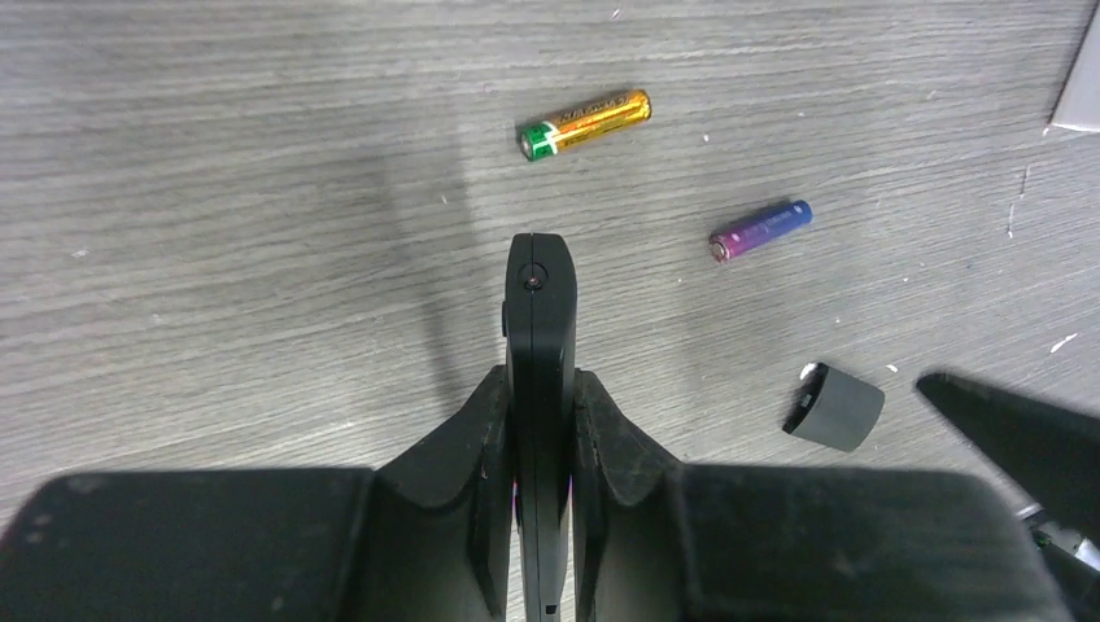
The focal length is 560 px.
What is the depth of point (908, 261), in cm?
26.9
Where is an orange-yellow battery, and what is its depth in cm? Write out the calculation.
Pixel: (555, 135)
Endpoints: (521, 147), (649, 100)
Span in the image = sqrt((649 - 521)^2 + (147 - 100)^2) = 136 px
Actual span ≈ 4.4 cm
Distance from the camera = focal length * actual span / span in the image = 560 * 4.4 / 136 = 18.1 cm
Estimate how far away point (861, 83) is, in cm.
21.9
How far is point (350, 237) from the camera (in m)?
0.163
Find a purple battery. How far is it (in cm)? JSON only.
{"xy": [773, 223], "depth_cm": 21.8}
